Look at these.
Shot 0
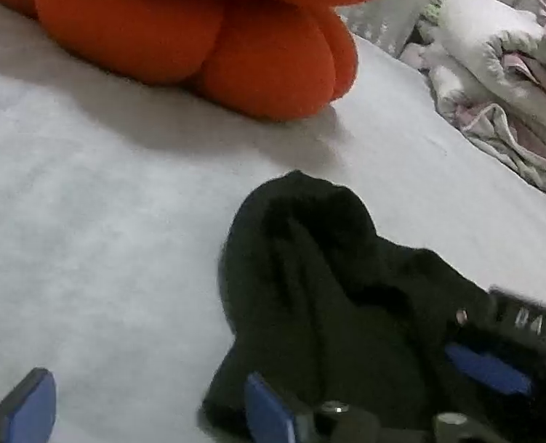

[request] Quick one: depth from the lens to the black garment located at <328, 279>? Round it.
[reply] 10 in
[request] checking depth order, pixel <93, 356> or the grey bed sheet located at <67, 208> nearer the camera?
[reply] Pixel <93, 356>
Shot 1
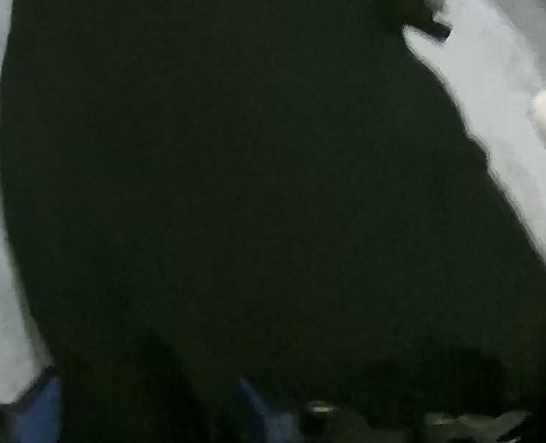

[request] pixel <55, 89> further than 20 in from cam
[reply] No
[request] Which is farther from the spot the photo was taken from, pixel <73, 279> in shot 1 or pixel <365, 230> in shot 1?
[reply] Pixel <365, 230> in shot 1
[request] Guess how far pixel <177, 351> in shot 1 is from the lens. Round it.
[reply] 6 in
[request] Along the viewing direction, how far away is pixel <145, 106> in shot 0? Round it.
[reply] 13 in
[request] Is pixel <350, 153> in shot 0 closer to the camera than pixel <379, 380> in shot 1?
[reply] No
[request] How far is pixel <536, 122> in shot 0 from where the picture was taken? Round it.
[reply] 36 in
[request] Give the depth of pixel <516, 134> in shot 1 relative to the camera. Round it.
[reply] 20 in
